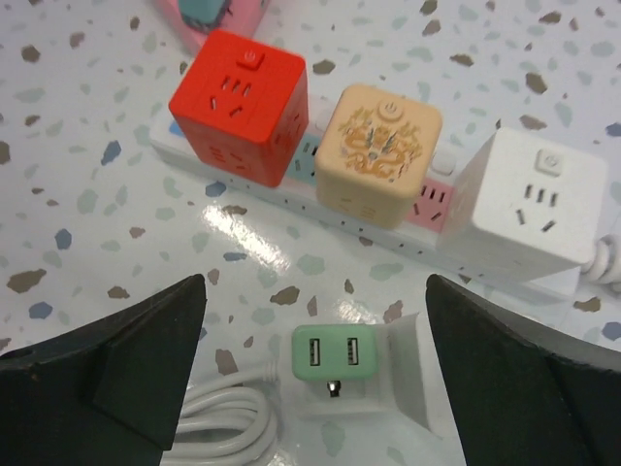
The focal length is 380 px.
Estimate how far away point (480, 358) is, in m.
0.10
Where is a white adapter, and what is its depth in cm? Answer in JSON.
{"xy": [525, 208], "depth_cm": 18.4}
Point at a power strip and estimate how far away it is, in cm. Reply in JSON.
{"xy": [412, 240], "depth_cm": 24.3}
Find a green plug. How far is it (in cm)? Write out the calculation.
Location: (331, 353)
Endpoints: (292, 353), (376, 353)
Apparent span = 376 − 292 = 84 px
True span ≈ 3.6 cm
Distance = focal length × true span / apparent span = 380 × 3.6 / 84 = 16.3 cm
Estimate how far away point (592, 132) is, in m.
0.30
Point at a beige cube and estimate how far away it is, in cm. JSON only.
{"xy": [374, 155], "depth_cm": 19.2}
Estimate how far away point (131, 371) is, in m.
0.09
